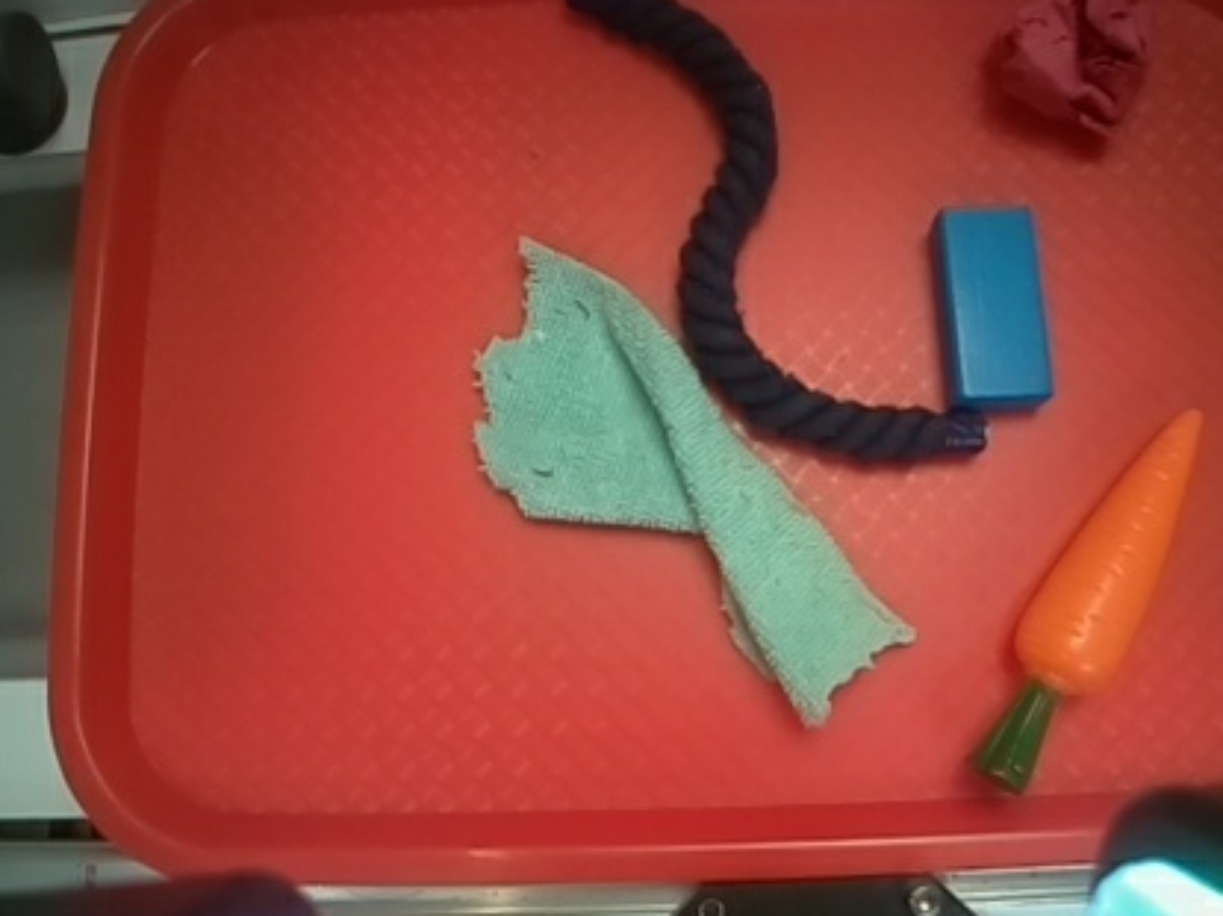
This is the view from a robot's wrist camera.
**Question:** Need depth of the red tray from the camera. Use centimeters.
**Answer:** 29

**Question:** How wide must the gripper open to fit around the blue block in centimeters?
**Answer:** 3

**Question:** How much distance lies between the red paper located at (1074, 48) and the red tray located at (310, 711), point to point in centimeters?
**Answer:** 30

**Question:** If I'm looking through this camera, how far away is the toy carrot in centimeters?
**Answer:** 28

**Question:** i need the depth for the red paper
Use centimeters.
**Answer:** 29

